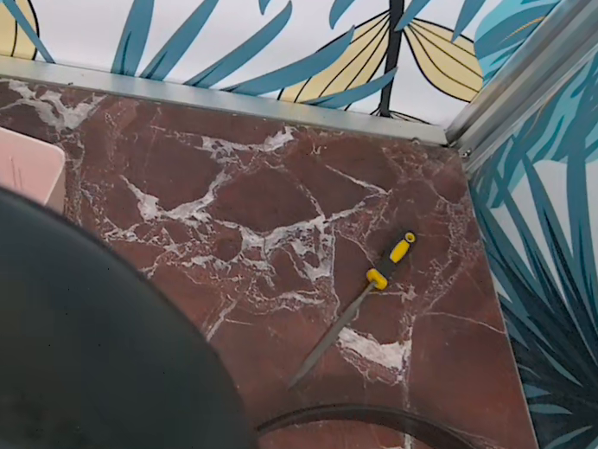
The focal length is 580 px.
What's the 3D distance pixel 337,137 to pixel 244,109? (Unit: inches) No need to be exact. 4 in
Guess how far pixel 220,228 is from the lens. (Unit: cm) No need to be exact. 46 cm
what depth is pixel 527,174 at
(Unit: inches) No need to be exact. 23 in
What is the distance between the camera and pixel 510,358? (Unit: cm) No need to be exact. 51 cm
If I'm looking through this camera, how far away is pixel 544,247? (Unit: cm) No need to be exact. 55 cm
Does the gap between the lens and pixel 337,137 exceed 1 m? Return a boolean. false
